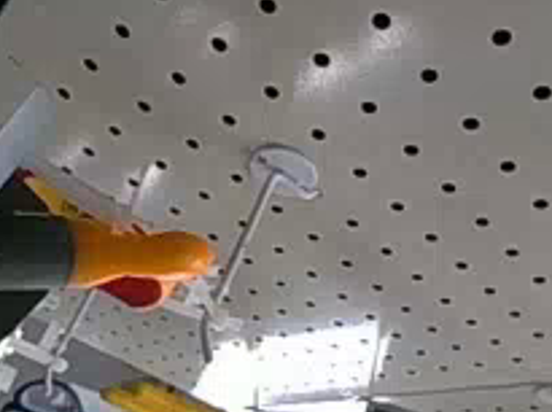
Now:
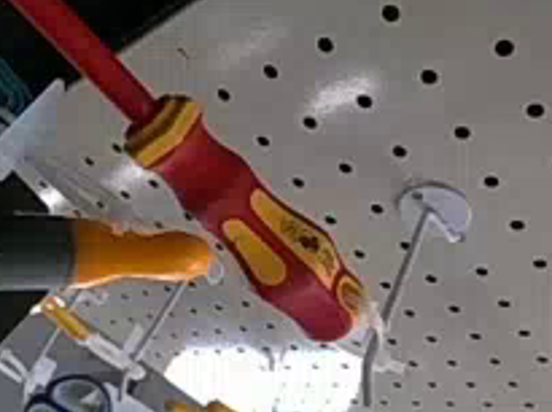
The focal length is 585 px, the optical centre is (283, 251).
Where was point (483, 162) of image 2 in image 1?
[303, 118]
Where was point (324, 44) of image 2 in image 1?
[122, 31]
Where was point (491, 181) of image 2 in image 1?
[318, 134]
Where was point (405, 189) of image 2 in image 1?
[250, 155]
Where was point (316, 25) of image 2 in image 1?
[106, 15]
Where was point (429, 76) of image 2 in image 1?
[219, 44]
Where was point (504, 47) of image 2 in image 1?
[270, 5]
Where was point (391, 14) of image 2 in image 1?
out of view
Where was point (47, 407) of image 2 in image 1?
out of view
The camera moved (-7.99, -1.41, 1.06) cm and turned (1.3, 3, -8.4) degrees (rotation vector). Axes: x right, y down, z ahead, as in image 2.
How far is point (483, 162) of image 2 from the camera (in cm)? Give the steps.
Match in image 1: (303, 118)
Lens distortion: small
Without the rotation = (303, 118) rotated by (-1.3, -3, 8.4) degrees = (291, 134)
Parallax in x = 291 - 483 = -192 px
Pixels from centre = 291 - 283 = 8 px
Depth = (focal length * move right - pixels from centre * move ahead) / parallax = (585 * (-7.99) - 8 * 1.06) / (-192) = (-4674.15 - 8.48) / (-192) = -4682.63 / (-192) = 24.4 cm
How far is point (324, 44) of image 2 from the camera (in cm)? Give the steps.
Match in image 1: (122, 31)
Lens distortion: small
Without the rotation = (122, 31) rotated by (-1.3, -3, 8.4) degrees = (124, 19)
Parallax in x = 124 - 324 = -200 px
Pixels from centre = 124 - 283 = -159 px
Depth = (focal length * move right - pixels from centre * move ahead) / parallax = (585 * (-7.99) - (-159) * 1.06) / (-200) = (-4674.15 - (-168.54)) / (-200) = -4505.61 / (-200) = 22.5 cm
